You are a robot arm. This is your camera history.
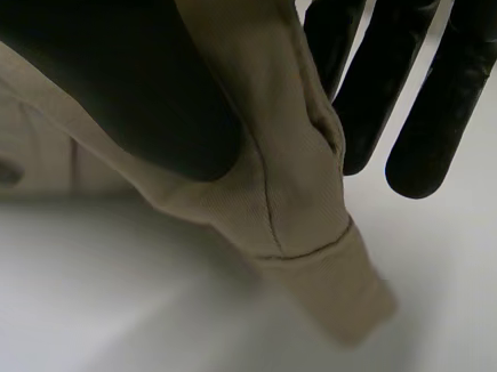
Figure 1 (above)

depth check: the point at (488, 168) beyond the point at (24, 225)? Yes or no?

yes

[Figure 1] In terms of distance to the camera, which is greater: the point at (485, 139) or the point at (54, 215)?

I'd go with the point at (485, 139).

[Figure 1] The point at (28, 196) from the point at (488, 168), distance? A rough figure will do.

Estimated: 17 inches.

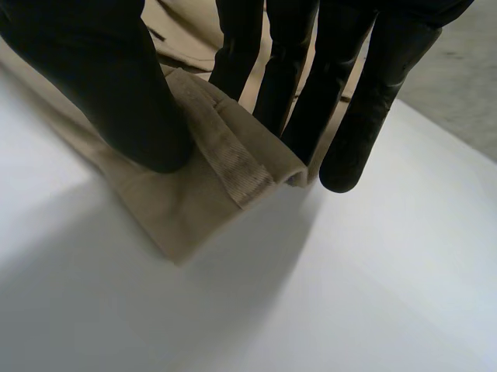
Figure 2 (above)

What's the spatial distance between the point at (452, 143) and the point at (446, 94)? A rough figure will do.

My estimate is 4 inches.

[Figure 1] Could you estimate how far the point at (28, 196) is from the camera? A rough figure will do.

Its depth is about 14 inches.

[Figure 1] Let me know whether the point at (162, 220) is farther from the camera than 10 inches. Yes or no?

yes

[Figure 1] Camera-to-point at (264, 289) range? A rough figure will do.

Somewhere near 13 inches.

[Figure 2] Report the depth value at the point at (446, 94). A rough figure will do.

Around 22 inches.

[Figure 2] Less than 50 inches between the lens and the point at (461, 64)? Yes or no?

yes

